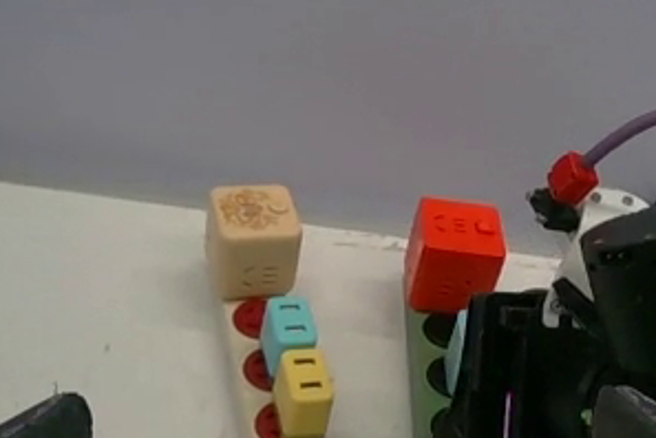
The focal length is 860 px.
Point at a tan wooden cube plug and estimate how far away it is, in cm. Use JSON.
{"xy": [257, 242], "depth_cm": 56.1}
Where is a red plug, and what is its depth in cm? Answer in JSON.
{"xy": [456, 255], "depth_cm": 58.7}
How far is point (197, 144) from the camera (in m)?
0.702
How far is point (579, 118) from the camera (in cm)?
69.2
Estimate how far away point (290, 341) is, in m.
0.513
